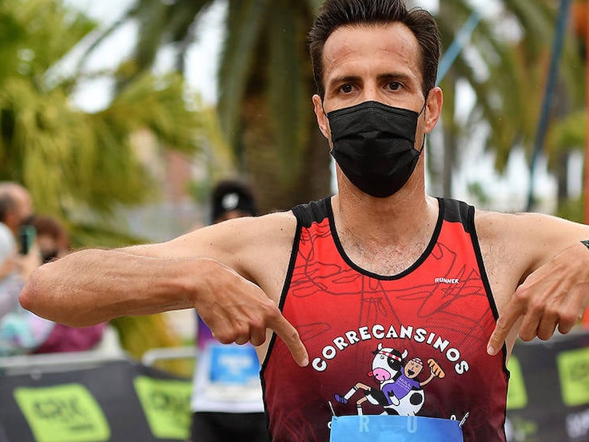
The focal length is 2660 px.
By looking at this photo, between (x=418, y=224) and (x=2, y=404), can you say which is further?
(x=2, y=404)

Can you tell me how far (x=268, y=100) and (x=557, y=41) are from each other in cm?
754

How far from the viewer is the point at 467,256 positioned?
18.6 feet

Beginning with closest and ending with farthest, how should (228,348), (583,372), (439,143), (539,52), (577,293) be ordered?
(577,293) < (228,348) < (583,372) < (539,52) < (439,143)

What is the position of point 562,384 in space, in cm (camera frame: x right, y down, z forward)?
(200, 122, 1976)

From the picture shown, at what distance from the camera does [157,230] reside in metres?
58.9

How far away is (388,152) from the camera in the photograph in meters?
5.55

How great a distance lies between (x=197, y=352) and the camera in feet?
43.3

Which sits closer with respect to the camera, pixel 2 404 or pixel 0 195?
pixel 2 404

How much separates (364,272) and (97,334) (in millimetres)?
11202

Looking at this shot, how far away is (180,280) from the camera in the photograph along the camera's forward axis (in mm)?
5276

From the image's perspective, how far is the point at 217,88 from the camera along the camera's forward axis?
2764 centimetres

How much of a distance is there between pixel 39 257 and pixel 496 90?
1592 cm

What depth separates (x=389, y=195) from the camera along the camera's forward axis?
18.8ft

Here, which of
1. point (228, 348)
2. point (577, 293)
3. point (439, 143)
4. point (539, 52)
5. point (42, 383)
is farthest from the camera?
point (439, 143)

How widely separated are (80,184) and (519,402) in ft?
17.0

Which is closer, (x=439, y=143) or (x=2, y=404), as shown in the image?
(x=2, y=404)

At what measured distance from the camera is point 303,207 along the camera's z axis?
5.92 meters

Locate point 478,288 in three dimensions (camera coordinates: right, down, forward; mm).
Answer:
(385, 142, 5554)

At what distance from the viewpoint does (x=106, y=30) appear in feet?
83.9

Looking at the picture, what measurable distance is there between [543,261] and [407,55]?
0.54 meters

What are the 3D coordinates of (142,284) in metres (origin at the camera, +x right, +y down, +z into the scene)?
(-0.31, 0.13, 5.37)

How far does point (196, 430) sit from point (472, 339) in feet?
22.2
